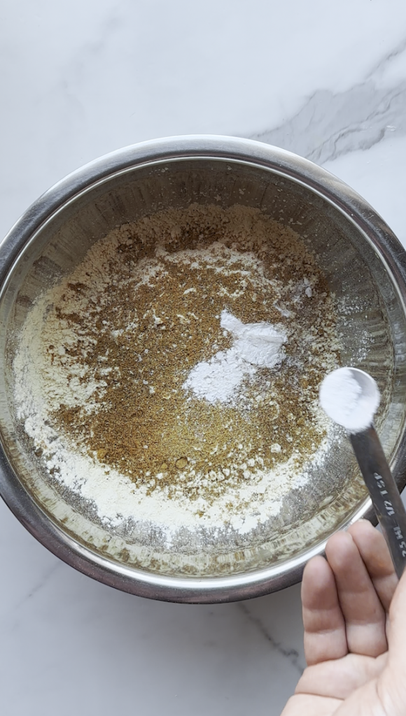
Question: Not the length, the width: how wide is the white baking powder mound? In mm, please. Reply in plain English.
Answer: Edge to edge, the white baking powder mound spans 30 mm.

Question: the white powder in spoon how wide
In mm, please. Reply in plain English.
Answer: For the white powder in spoon, the width is 23 mm.

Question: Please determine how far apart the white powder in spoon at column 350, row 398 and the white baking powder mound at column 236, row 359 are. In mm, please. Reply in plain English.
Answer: The distance separating the white powder in spoon at column 350, row 398 and the white baking powder mound at column 236, row 359 is roughly 64 mm.

